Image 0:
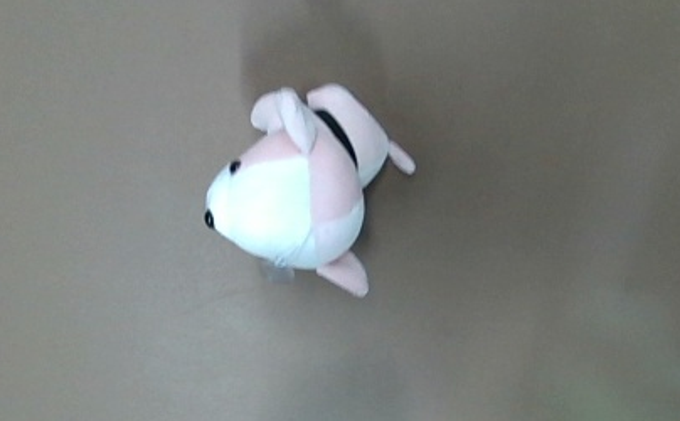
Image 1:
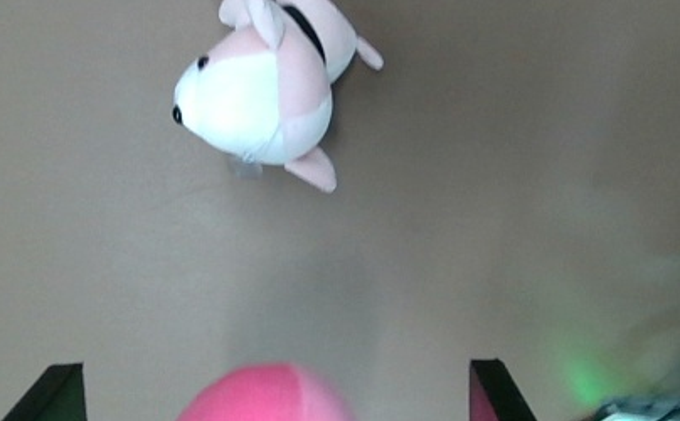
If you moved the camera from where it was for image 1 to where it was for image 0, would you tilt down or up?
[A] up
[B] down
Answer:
A
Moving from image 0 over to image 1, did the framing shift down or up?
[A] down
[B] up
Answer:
A
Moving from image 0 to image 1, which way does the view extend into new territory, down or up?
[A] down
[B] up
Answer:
A
